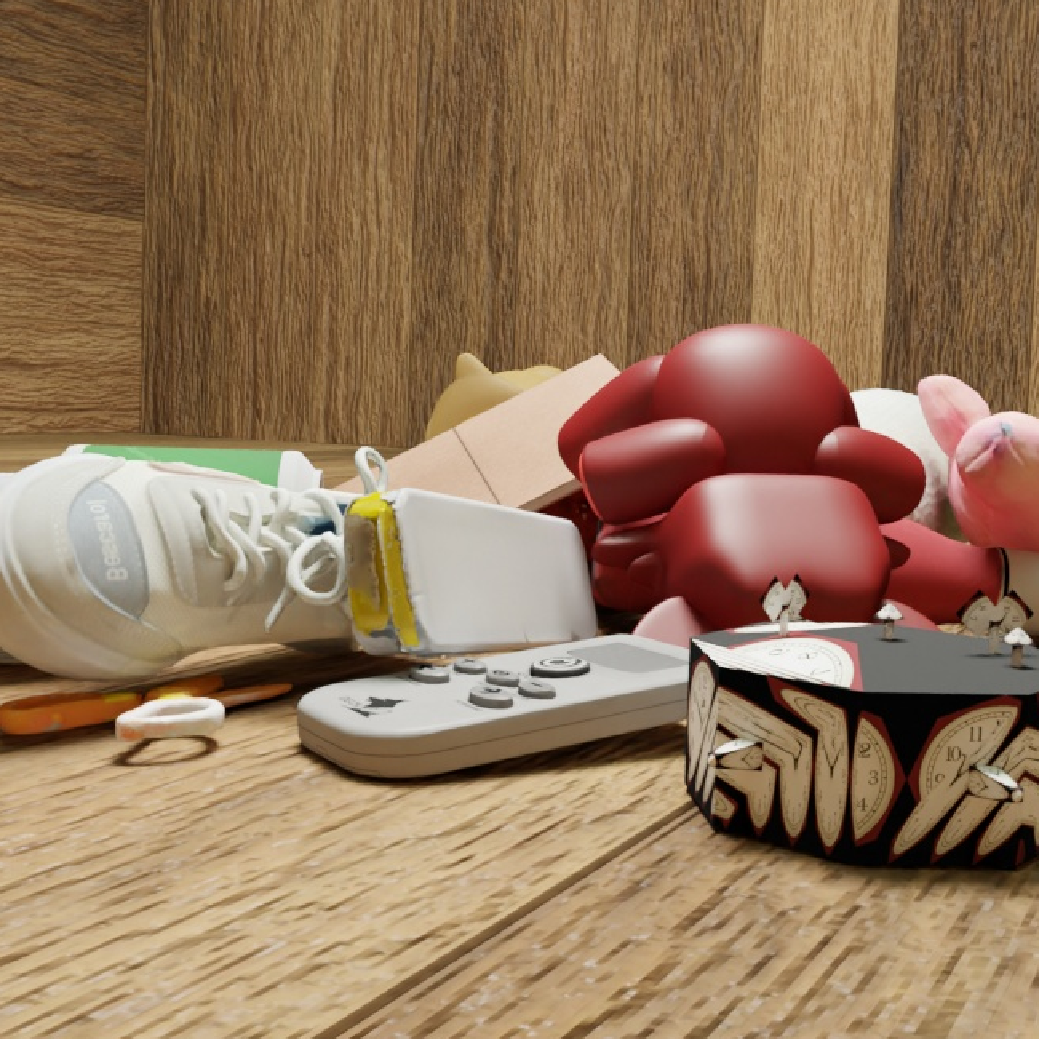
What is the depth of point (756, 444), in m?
0.598
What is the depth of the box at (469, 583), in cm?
61.4
